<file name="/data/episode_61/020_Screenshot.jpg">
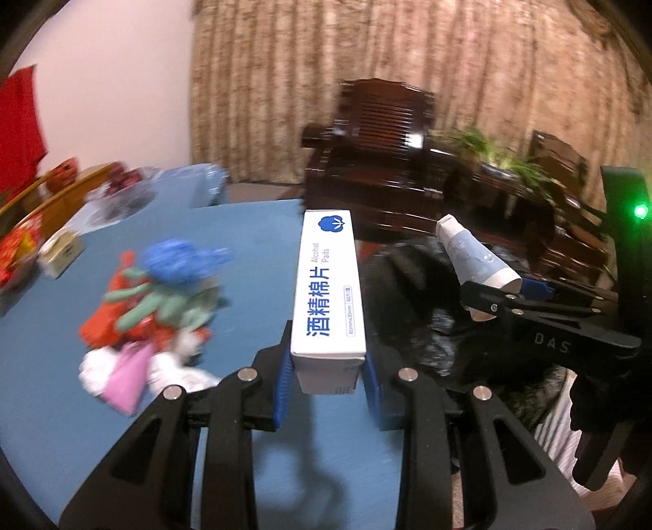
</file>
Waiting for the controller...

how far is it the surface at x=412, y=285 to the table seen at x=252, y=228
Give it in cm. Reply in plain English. It comes to 31.8 cm.
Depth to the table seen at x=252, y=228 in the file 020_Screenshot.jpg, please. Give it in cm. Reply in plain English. Estimated at 47.4 cm.
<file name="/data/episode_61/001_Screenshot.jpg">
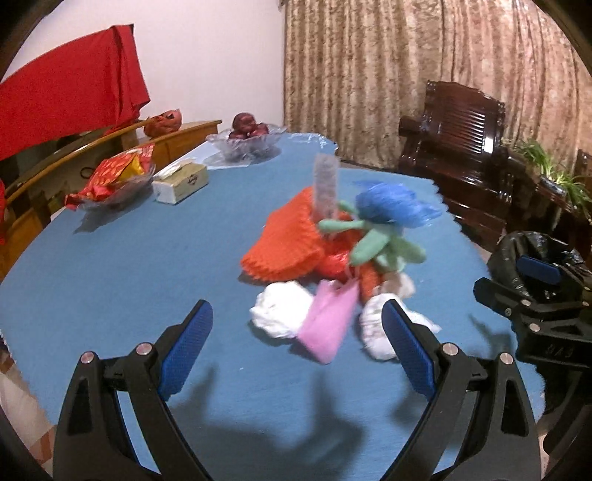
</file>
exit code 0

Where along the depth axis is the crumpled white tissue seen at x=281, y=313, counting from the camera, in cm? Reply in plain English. Looks like 19.3 cm.
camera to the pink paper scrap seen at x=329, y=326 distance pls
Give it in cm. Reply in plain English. Maybe 19.0 cm.
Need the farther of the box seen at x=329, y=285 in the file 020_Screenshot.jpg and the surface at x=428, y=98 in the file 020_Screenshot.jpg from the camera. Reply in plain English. That's the surface at x=428, y=98 in the file 020_Screenshot.jpg.
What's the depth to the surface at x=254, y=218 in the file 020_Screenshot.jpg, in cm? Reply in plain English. Somewhere near 50.0 cm.
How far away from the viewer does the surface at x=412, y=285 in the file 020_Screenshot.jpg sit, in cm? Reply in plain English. Around 41.3 cm.
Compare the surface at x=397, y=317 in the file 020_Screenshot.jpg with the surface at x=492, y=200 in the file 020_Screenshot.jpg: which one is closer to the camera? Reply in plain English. It's the surface at x=397, y=317 in the file 020_Screenshot.jpg.
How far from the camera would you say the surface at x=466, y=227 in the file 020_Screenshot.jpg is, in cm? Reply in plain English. 143.9 cm, roughly.
